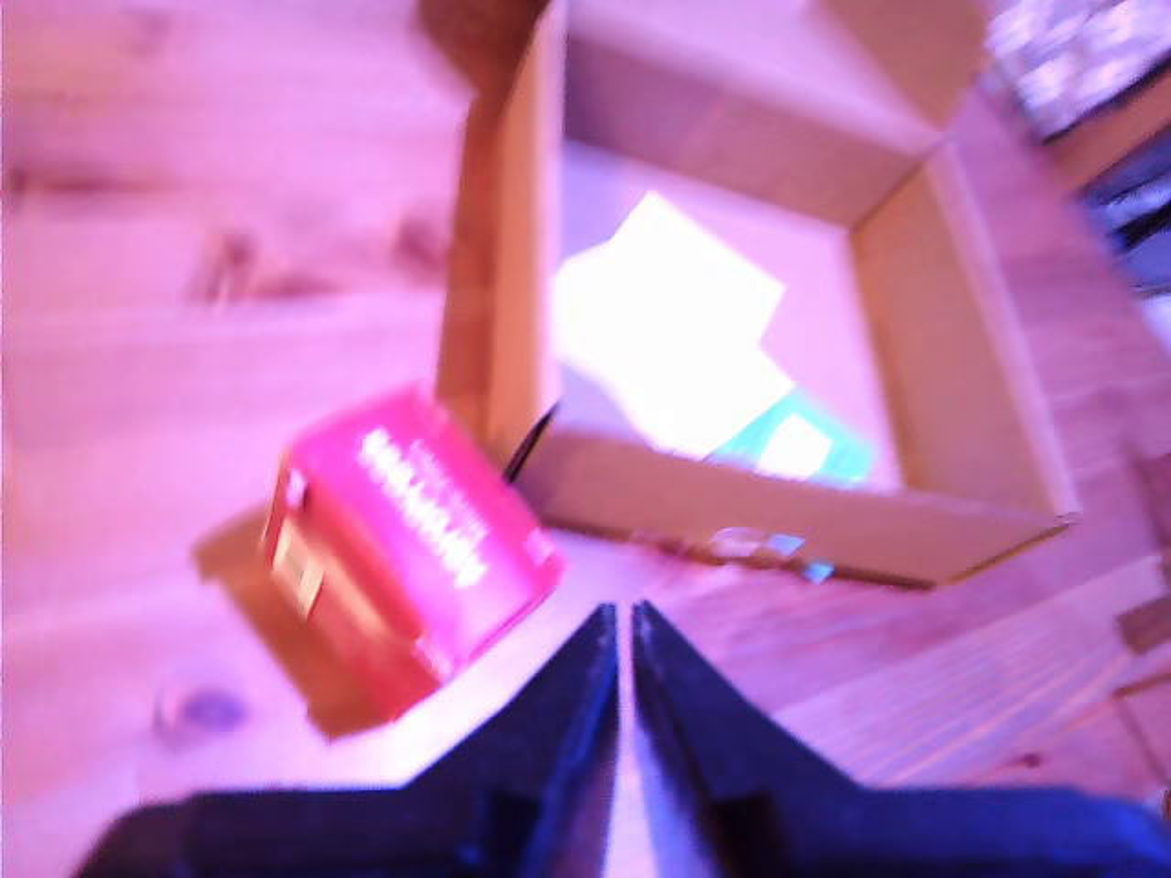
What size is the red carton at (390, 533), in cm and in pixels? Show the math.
Actual span ~ 6.6 cm
Edge pixels: (307, 433), (486, 649)
Apparent span = sqrt((486 - 307)**2 + (649 - 433)**2) = 281 px
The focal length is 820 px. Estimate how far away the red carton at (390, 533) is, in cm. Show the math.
Distance = focal length * actual span / apparent span = 820 * 6.6 / 281 = 19.3 cm
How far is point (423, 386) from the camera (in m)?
0.30
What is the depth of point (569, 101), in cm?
37.7
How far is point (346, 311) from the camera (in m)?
0.31
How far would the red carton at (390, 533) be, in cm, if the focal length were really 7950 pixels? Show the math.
Distance = focal length * actual span / apparent span = 7950 * 6.6 / 281 = 186.7 cm
